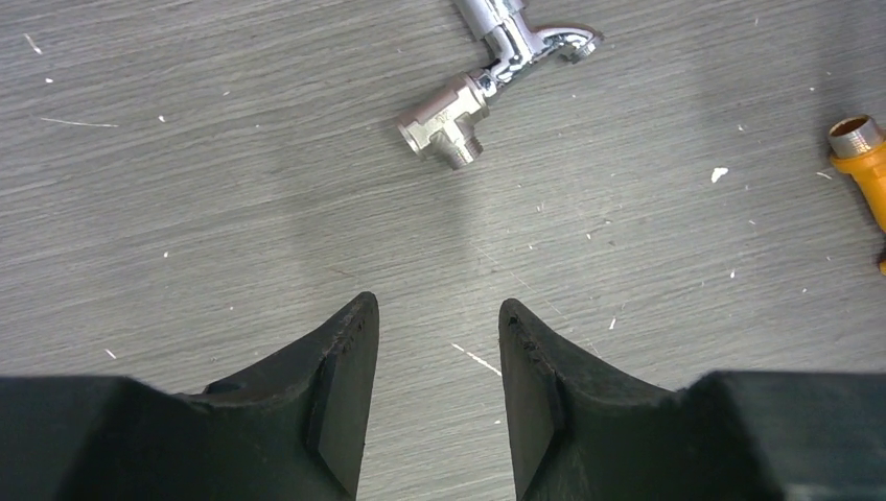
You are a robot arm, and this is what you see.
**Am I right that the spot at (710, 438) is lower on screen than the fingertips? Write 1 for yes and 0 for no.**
1

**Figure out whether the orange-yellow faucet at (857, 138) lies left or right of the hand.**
right

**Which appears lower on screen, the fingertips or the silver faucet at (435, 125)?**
the fingertips

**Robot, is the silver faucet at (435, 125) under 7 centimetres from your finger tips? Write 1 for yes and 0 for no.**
0

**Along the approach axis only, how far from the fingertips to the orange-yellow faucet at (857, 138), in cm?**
~11.8 centimetres

